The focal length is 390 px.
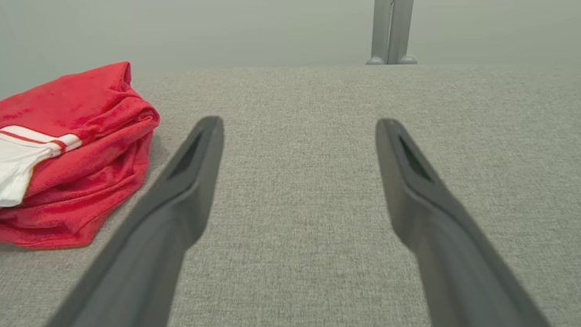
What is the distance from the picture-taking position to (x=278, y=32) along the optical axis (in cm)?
73.3

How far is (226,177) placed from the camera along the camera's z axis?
29.0cm

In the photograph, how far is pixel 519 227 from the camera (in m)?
0.243

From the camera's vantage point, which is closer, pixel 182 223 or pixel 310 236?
pixel 182 223

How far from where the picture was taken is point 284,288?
0.726 feet

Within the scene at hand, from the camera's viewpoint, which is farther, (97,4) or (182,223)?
(97,4)

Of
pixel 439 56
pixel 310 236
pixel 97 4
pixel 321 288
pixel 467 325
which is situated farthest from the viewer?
pixel 439 56

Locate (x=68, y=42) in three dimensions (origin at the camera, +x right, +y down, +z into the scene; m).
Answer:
(-0.446, -0.241, 0.738)

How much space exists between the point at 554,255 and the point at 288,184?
16.6 cm

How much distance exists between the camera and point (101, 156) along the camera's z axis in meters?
0.266

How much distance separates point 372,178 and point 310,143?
0.062 meters

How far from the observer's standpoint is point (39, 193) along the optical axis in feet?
0.826

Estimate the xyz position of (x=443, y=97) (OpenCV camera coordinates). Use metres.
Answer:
(0.149, -0.064, 0.368)

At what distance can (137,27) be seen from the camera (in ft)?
2.369

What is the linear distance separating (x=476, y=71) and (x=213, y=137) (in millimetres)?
407

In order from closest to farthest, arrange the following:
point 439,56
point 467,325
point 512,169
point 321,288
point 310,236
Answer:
point 467,325, point 321,288, point 310,236, point 512,169, point 439,56

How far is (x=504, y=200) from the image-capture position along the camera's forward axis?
25.8 centimetres

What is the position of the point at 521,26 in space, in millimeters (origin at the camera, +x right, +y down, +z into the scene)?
(457, -269, 725)

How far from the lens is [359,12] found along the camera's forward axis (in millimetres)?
711

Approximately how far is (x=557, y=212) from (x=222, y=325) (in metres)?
0.215

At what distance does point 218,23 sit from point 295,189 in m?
0.549

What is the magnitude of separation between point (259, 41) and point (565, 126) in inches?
21.96
